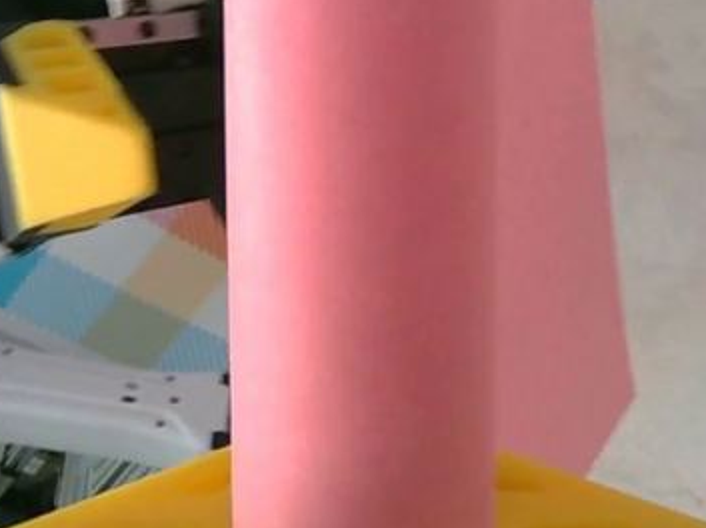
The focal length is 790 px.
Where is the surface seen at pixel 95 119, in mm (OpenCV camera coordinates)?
(-57, -32, 170)

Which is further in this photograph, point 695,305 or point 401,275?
point 695,305

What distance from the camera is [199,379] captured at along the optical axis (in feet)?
1.784

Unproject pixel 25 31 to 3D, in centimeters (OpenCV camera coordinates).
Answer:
(-8.6, -6.1, 19.8)

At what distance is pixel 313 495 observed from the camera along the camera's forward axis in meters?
0.055

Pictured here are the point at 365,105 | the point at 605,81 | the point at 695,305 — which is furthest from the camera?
the point at 605,81

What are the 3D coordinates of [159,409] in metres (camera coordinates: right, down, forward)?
(-0.126, 0.093, 0.520)

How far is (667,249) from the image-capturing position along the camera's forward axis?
0.516 metres

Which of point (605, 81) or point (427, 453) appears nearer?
point (427, 453)

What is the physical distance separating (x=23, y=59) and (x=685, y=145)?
0.475 meters

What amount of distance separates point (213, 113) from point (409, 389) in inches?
8.43

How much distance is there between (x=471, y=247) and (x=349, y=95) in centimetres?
1.4

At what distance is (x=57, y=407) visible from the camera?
50.7cm

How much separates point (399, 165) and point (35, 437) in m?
0.522

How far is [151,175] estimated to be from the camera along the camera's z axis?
0.568 ft

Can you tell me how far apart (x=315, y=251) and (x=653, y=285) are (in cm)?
50.0

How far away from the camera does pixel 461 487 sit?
57 millimetres

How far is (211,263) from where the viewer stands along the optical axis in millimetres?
854

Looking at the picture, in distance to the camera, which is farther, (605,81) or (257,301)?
(605,81)

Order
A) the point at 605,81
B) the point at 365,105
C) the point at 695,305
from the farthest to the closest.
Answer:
the point at 605,81, the point at 695,305, the point at 365,105

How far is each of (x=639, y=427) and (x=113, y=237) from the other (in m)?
0.549

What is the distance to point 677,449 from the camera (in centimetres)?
45.0

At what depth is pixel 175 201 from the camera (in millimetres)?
257
